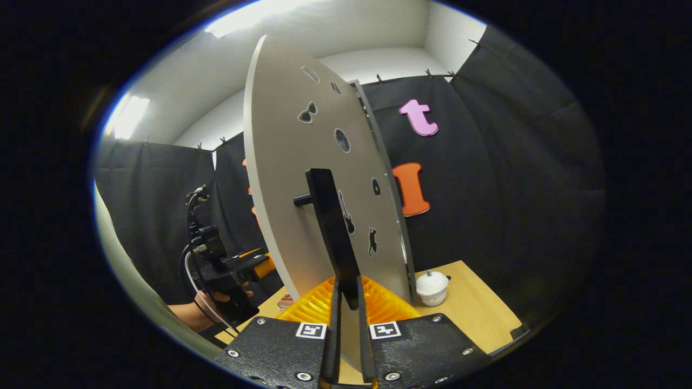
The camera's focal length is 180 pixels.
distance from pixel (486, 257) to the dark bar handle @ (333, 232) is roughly 91.1 centimeters
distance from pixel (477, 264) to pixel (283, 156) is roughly 94.6 centimeters
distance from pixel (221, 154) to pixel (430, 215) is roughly 128.6 centimeters
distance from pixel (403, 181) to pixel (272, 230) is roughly 63.0 centimeters
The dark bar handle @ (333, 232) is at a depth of 11.2 centimeters.
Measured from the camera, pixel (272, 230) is 11.1 centimeters away.
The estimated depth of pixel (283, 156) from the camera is 13.2 centimeters.
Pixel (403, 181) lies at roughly 66.6 centimeters from the camera.
